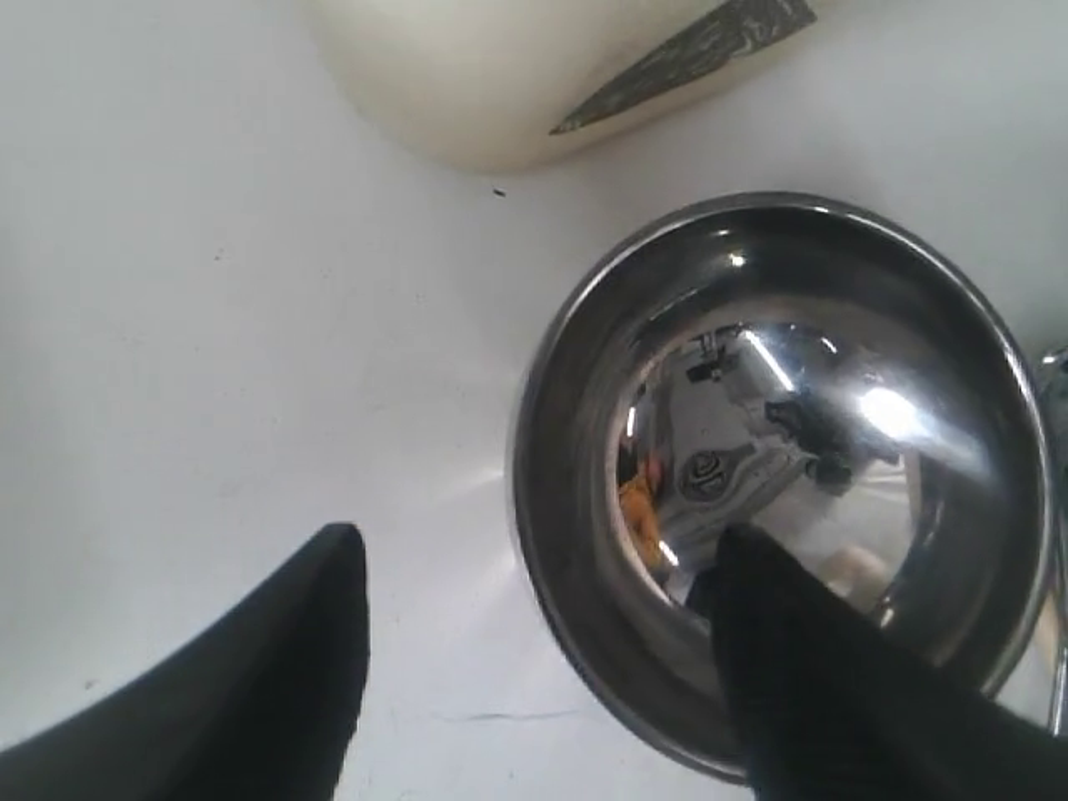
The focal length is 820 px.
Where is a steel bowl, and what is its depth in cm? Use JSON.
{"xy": [773, 359], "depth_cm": 19.1}
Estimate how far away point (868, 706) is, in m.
0.077
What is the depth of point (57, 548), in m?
0.206
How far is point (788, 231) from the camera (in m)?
0.186
